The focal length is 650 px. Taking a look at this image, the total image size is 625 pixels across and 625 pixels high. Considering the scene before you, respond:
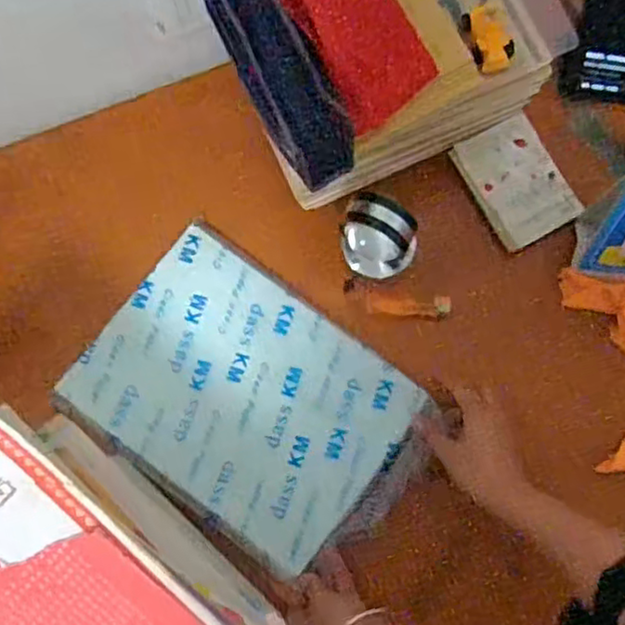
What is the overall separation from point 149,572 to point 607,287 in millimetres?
491

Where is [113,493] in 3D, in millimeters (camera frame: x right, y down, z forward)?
(-138, 129, 465)

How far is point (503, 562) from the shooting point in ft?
1.659

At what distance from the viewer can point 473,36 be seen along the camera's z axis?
597mm

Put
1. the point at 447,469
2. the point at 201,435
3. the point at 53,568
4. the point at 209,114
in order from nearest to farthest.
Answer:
the point at 53,568
the point at 447,469
the point at 201,435
the point at 209,114

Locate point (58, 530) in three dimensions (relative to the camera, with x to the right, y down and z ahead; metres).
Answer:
(-0.149, 0.131, 0.394)

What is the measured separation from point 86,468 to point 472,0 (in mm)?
517

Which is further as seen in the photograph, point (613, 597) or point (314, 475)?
point (314, 475)

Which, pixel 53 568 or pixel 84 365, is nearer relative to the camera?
pixel 53 568

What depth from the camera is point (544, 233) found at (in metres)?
0.653

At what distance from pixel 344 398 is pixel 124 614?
30.1 centimetres

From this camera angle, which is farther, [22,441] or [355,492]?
[355,492]

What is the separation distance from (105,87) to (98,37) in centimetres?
5.3

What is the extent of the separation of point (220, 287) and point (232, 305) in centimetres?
2.2

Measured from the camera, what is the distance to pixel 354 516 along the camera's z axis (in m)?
0.593

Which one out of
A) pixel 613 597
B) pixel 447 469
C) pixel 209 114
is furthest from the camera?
pixel 209 114

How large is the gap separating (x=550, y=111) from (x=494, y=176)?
10.1cm

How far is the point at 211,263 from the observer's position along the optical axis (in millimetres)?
671

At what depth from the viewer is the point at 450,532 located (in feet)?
1.783

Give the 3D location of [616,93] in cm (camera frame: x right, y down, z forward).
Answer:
(31.7, -22.4, 67.8)

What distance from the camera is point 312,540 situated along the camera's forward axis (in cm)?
58.9

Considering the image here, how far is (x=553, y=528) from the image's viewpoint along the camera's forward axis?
49.1 cm

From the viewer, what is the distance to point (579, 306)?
0.634 m
